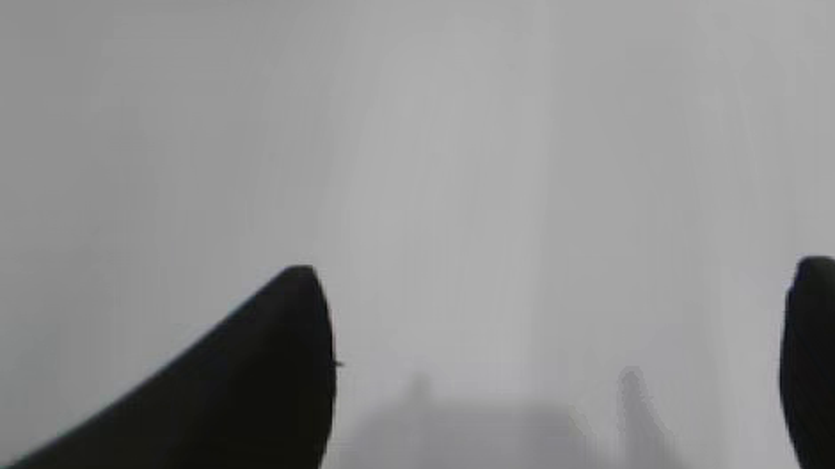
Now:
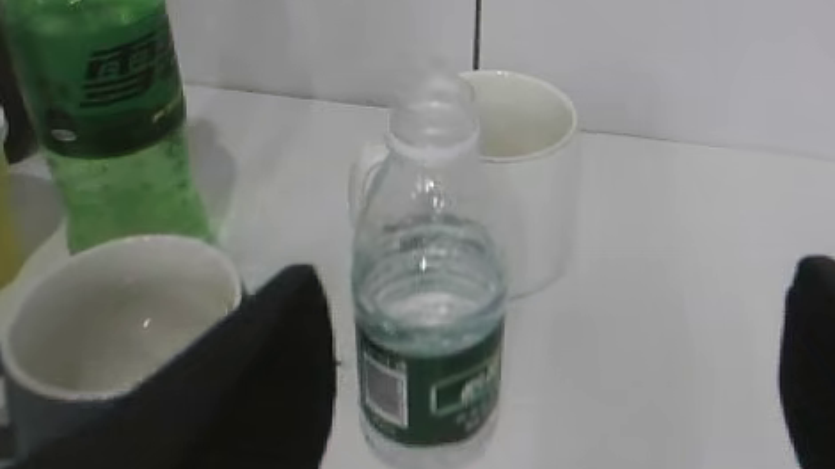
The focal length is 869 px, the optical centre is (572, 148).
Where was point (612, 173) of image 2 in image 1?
out of view
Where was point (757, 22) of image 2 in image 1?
out of view
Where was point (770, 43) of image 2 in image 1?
out of view
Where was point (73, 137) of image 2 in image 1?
out of view
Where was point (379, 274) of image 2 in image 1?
out of view
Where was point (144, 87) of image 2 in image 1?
out of view
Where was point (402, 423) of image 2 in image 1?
out of view
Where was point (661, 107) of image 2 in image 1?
out of view
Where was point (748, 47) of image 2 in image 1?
out of view
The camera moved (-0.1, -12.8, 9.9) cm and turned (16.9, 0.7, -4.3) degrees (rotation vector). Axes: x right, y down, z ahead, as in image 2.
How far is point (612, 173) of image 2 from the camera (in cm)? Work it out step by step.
Match in image 1: out of view, so can't triangulate
Depth ~ 52.9 cm
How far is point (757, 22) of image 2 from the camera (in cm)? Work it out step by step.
Match in image 1: out of view, so can't triangulate
Depth ~ 52.2 cm
